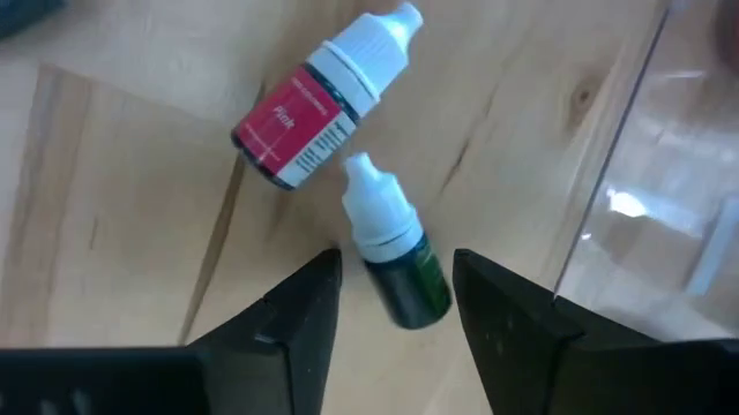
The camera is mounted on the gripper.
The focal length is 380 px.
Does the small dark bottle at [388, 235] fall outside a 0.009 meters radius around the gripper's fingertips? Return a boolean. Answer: True
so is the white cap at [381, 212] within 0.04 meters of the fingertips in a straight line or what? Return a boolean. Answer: True
